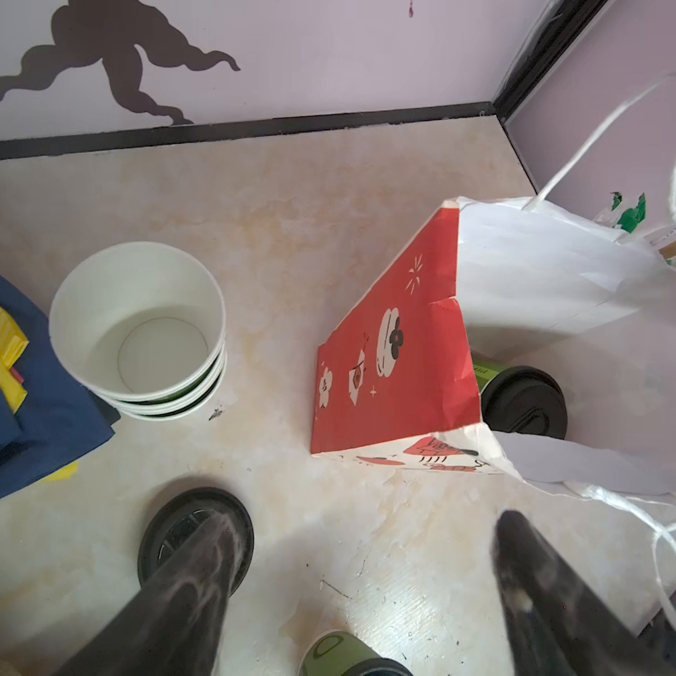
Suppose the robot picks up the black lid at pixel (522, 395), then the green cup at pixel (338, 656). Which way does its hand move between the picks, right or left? left
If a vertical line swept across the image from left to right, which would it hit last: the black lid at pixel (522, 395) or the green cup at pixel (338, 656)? the black lid
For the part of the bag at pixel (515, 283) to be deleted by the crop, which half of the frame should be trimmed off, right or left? right
